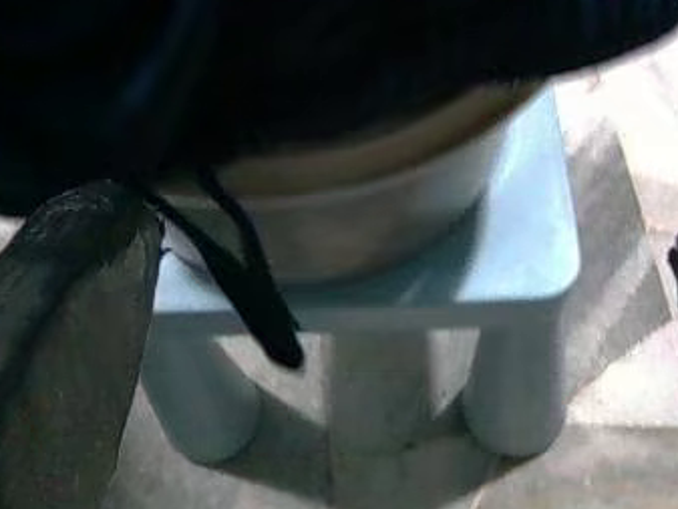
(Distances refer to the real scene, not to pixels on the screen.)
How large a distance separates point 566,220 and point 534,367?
12.9cm

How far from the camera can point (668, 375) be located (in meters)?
0.695

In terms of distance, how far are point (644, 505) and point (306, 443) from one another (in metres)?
0.282

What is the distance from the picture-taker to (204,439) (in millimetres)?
674

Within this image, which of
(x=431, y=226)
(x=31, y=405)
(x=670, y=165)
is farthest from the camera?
(x=670, y=165)

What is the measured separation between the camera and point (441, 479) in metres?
0.683

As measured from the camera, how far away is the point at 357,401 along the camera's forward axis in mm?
722

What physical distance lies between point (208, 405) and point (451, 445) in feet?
0.690

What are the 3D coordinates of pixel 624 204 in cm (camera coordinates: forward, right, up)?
(77.0, 27.5, 4.8)

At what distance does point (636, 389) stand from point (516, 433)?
0.125m

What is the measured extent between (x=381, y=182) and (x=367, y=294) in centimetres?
16.5

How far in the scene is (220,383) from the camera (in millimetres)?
634

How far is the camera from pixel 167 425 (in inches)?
26.29

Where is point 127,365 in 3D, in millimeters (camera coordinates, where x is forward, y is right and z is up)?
(92, -24, -12)

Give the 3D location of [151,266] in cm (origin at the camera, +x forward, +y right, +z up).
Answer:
(10.1, -2.3, -0.1)

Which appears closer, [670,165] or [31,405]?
[31,405]

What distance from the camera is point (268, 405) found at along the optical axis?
730 millimetres

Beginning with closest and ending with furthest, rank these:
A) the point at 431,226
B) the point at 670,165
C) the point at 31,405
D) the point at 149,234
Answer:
the point at 31,405 → the point at 149,234 → the point at 431,226 → the point at 670,165

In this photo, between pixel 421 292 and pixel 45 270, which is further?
pixel 421 292

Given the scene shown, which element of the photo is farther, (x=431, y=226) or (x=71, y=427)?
(x=431, y=226)

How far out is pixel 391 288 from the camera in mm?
472

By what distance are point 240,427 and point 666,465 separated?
1.159 ft

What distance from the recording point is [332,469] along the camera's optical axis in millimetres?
699
